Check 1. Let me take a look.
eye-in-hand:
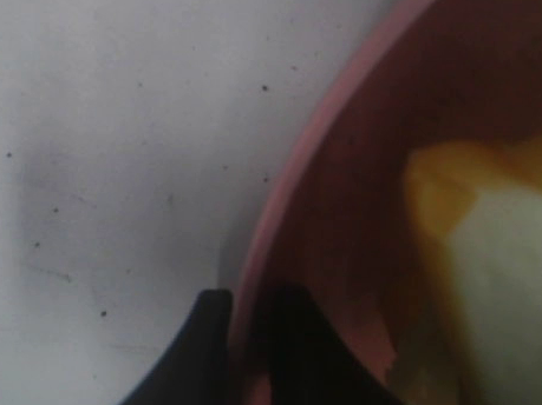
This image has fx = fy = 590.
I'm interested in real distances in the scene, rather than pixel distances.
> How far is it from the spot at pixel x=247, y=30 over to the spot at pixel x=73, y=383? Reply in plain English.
Looks like 9 centimeters.
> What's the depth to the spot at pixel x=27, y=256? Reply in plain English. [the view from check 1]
Maybe 12 centimeters.
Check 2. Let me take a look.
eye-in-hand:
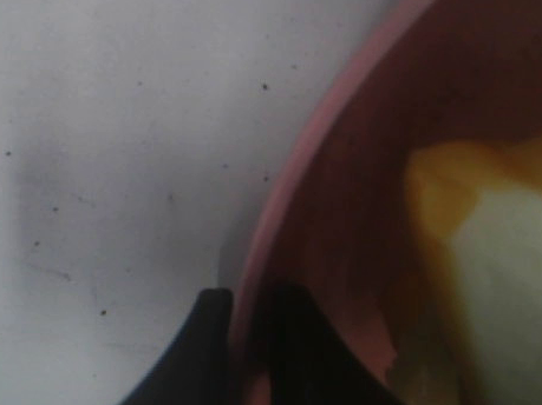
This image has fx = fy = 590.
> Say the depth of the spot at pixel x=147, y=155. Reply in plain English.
I'd estimate 12 centimeters.
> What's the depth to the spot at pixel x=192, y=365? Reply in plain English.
Depth: 9 centimeters.
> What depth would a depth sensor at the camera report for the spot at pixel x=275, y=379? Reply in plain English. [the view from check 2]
Approximately 11 centimeters.
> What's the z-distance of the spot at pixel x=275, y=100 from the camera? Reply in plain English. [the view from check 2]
Close to 11 centimeters.
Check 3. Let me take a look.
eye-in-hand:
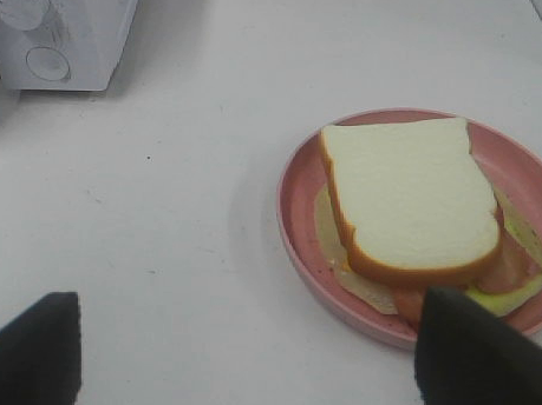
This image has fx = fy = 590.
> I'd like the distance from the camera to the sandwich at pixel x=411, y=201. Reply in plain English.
About 39 centimeters.
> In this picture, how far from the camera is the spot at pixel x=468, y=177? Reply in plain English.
Depth: 40 centimeters.
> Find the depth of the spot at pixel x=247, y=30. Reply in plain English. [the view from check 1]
Depth: 11 centimeters.
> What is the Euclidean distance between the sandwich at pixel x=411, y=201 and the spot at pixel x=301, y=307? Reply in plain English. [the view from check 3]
Around 10 centimeters, point to point.
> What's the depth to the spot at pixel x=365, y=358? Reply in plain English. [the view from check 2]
Depth: 13 centimeters.
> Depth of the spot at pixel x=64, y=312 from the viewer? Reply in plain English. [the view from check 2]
13 centimeters.
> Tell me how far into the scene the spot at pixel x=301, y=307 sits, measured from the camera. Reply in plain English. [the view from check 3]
I'd say 40 centimeters.
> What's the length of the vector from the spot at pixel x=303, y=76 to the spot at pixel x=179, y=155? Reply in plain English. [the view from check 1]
I'd say 3 centimeters.
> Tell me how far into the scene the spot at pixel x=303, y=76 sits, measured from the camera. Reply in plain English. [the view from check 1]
Roughly 11 centimeters from the viewpoint.
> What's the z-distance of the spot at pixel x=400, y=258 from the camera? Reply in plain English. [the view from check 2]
Around 12 centimeters.
